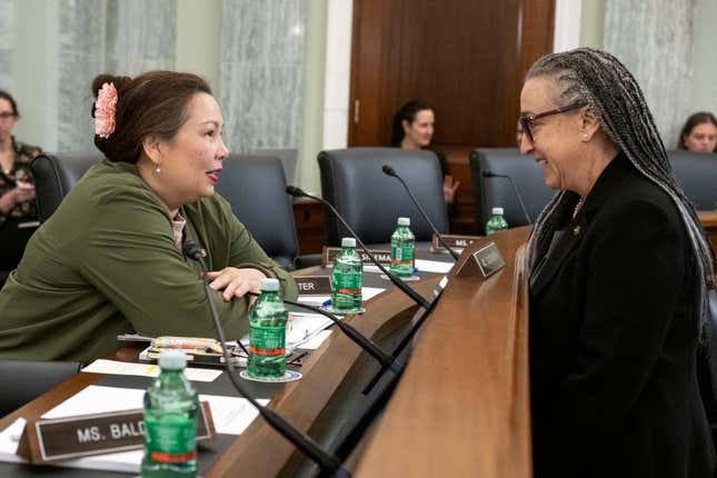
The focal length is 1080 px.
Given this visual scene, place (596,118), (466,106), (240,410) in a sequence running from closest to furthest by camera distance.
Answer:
(240,410)
(596,118)
(466,106)

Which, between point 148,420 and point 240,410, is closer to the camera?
point 148,420

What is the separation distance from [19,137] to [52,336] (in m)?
3.31

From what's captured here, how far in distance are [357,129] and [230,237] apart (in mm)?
3981

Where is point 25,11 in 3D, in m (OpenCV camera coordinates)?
(-1.63, -1.11, 5.27)

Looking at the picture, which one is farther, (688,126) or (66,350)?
(688,126)

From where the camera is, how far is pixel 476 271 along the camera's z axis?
7.64 feet

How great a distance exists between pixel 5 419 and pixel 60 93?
4.21 m

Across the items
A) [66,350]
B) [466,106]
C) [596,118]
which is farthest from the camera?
[466,106]

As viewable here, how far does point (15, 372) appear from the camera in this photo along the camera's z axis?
2143 millimetres

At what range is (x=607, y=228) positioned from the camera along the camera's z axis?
1.78 meters

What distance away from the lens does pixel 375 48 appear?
6.72 metres

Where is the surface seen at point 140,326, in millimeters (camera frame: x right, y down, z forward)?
(-456, 182, 2250)

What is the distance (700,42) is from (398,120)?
1.96 meters

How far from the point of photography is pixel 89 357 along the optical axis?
2279mm

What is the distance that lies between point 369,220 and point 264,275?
173 centimetres

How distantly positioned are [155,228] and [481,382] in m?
1.18

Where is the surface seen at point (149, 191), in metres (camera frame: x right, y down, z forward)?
(-0.47, -0.11, 2.43)

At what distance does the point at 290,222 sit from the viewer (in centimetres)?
400

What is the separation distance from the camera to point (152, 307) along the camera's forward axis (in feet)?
7.35

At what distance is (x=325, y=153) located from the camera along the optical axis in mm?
4219

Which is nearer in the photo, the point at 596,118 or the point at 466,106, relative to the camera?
the point at 596,118

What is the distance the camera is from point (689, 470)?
1915mm
